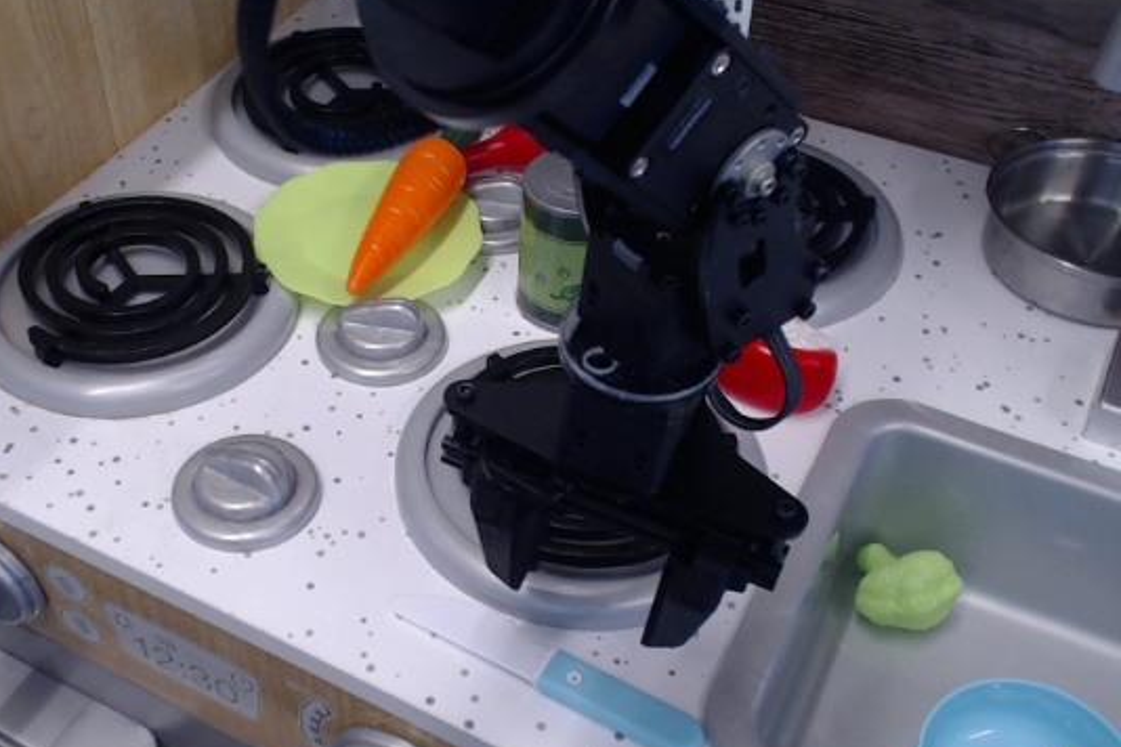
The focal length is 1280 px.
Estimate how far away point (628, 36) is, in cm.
21.1
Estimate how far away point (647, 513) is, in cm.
35.3
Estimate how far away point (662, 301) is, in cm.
27.7
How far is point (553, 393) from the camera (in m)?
0.356
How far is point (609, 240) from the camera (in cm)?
28.3
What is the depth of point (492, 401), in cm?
35.3
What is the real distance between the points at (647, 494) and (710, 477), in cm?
1.9
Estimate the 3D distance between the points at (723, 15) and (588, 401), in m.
0.122
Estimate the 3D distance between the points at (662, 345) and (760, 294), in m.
0.024
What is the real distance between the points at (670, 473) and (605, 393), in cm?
5.0
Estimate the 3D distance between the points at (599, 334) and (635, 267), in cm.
2.9
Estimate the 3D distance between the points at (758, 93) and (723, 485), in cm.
13.0
